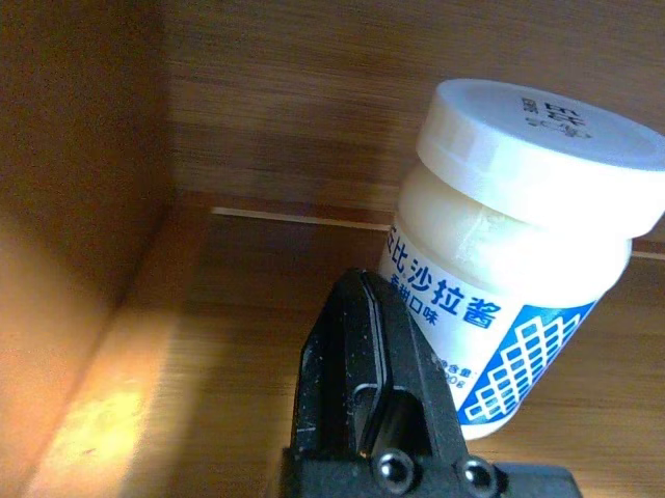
Give me the range from the camera to the spot at x=280, y=205. Measure in inches. Answer: 10 in
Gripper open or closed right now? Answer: The gripper looks closed.
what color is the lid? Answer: White
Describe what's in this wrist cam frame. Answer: A black gripper is in front of a tilted white-lidded jar with a blue and white Chinese label, inside a wooden compartment.
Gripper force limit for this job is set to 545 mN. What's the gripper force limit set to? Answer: 545 mN
Depth comparison between the bottle @ x=520, y=260 and the spot at x=229, y=128: which is farther? Answer: the spot at x=229, y=128
